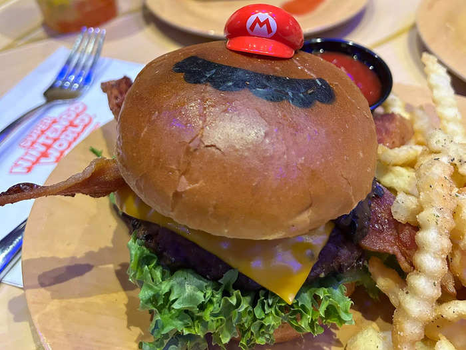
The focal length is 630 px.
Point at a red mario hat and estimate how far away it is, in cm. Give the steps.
Pixel: (263, 31)
Edges: (225, 25), (303, 37)
Span in the image = √((303 - 225)² + (37 - 25)²) = 79 px
Physical span ≈ 3.6 cm
Depth = focal length × physical span / span in the image = 630 × 3.6 / 79 = 28.7 cm
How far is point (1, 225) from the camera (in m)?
0.36
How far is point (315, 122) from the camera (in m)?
0.26
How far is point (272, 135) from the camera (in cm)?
25.5
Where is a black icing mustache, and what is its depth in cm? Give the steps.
Pixel: (255, 83)
Edges: (174, 67), (333, 97)
Span in the image = √((333 - 174)² + (97 - 67)²) = 162 px
Physical span ≈ 7.0 cm
Depth = focal length × physical span / span in the image = 630 × 7.0 / 162 = 27.2 cm
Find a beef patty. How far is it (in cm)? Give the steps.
Pixel: (216, 267)
Edges: (130, 229), (361, 263)
Span in the image = √((361 - 130)² + (263 - 229)²) = 233 px
Physical span ≈ 11.1 cm
Depth = focal length × physical span / span in the image = 630 × 11.1 / 233 = 30.0 cm
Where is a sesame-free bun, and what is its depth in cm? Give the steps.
Pixel: (244, 147)
Edges: (118, 133), (374, 161)
Span in the image = √((374 - 118)² + (161 - 133)²) = 258 px
Physical span ≈ 10.7 cm
Depth = focal length × physical span / span in the image = 630 × 10.7 / 258 = 26.1 cm
